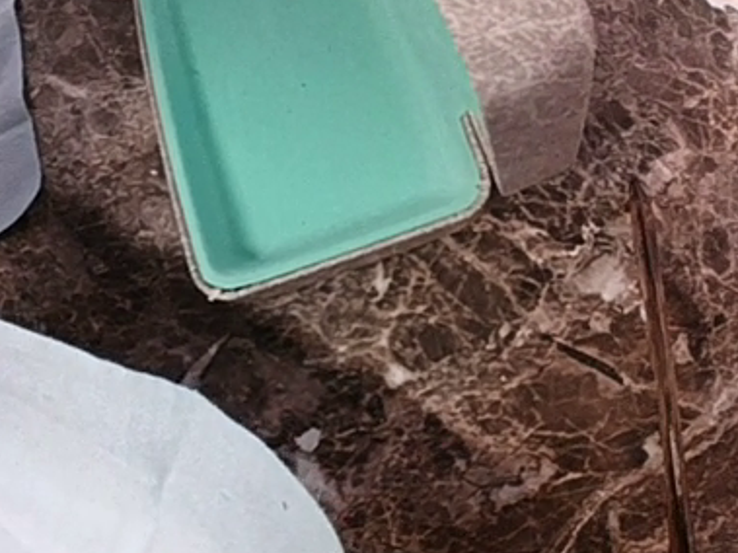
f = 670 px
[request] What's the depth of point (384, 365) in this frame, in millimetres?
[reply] About 149 millimetres.
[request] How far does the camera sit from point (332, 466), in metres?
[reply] Roughly 0.147 metres from the viewpoint.
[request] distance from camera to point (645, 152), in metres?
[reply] The depth is 0.147 metres.
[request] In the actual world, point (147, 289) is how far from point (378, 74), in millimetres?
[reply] The distance is about 77 millimetres.
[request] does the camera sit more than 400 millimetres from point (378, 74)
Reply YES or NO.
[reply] NO.
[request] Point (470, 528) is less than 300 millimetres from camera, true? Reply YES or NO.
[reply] YES.
